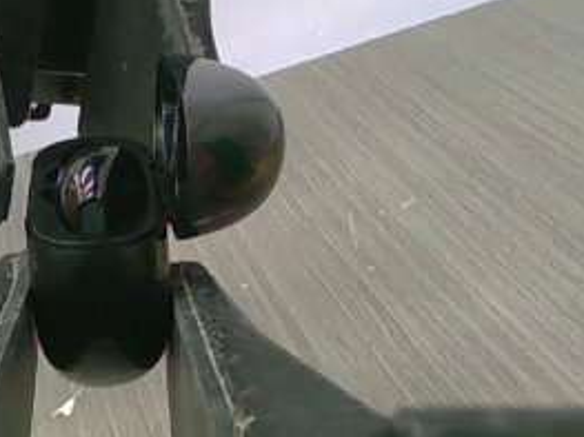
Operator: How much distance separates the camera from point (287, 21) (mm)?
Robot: 799 mm
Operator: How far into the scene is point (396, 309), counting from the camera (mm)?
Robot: 487 mm
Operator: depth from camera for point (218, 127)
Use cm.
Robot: 11.9 cm
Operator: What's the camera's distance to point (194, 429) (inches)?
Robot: 3.7 in
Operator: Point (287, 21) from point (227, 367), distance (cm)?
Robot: 73.0 cm
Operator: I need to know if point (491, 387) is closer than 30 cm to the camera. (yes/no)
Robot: no
